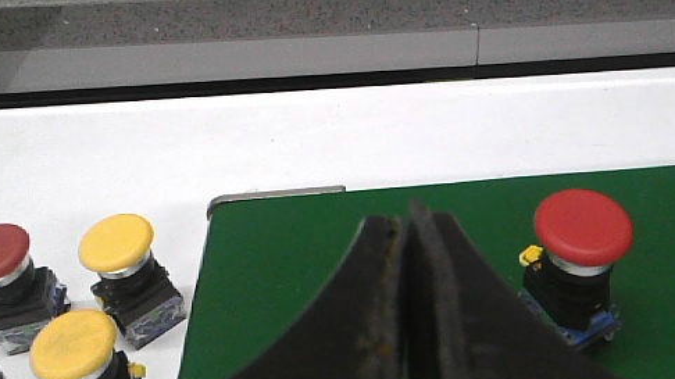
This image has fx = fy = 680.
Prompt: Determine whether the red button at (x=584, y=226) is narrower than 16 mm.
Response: No

